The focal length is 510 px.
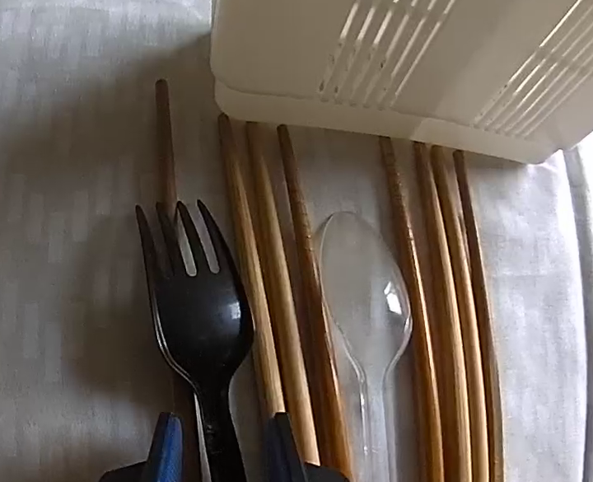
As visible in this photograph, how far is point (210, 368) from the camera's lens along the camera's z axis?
12.8cm

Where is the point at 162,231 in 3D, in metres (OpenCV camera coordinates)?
(-0.039, -0.003, 0.143)

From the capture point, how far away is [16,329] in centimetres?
12.7

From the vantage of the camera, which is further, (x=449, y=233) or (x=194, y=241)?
(x=449, y=233)

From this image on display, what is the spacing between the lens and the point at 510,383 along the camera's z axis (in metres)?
0.160

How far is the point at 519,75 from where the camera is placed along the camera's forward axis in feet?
0.439

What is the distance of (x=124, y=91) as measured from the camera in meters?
0.159

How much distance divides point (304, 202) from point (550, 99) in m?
0.088

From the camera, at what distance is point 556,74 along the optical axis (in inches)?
5.18

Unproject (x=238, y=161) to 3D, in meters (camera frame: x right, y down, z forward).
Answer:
(-0.018, -0.025, 0.159)

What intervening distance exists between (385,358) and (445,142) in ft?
0.258

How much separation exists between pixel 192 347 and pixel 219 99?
0.077 meters

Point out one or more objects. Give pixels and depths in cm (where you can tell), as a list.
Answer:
- clear spoon (371, 301)
- black fork (200, 327): 12.8 cm

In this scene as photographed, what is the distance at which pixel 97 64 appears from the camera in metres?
0.160

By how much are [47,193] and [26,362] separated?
0.052m

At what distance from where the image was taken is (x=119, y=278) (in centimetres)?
13.9

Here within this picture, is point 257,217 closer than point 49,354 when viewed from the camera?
No

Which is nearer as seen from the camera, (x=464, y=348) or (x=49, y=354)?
(x=49, y=354)
